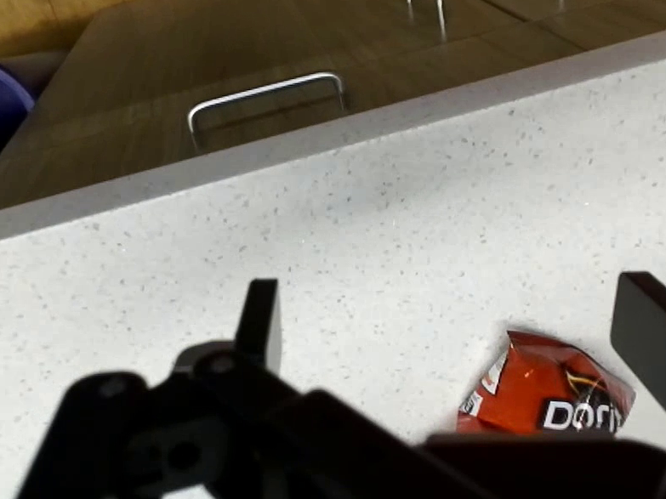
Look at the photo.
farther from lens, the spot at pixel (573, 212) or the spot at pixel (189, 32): the spot at pixel (189, 32)
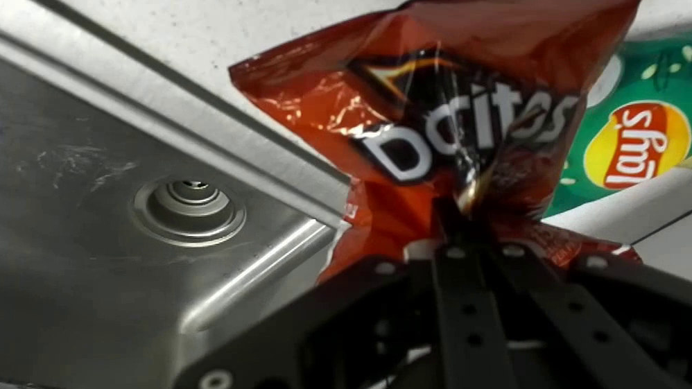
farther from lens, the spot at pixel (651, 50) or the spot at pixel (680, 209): the spot at pixel (680, 209)
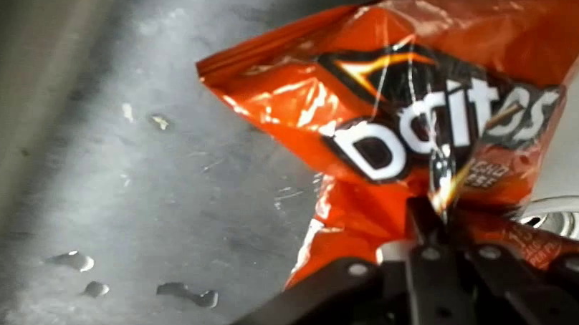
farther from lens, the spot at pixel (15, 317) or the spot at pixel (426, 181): the spot at pixel (15, 317)
